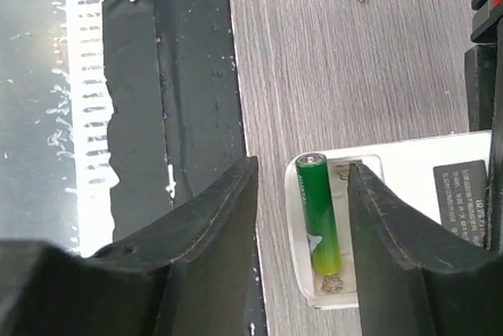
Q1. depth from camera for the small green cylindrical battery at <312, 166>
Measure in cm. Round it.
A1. Roughly 14 centimetres

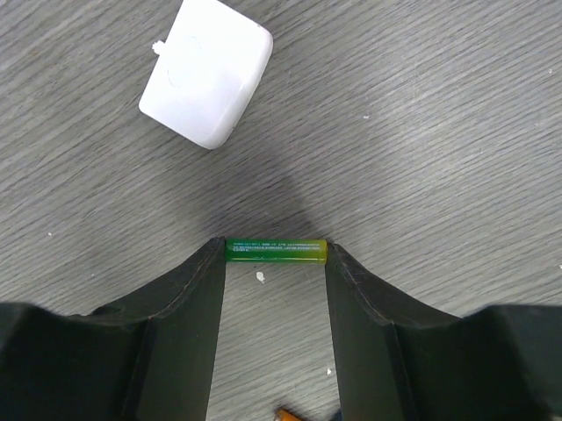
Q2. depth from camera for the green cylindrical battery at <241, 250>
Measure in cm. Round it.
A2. Roughly 14 centimetres

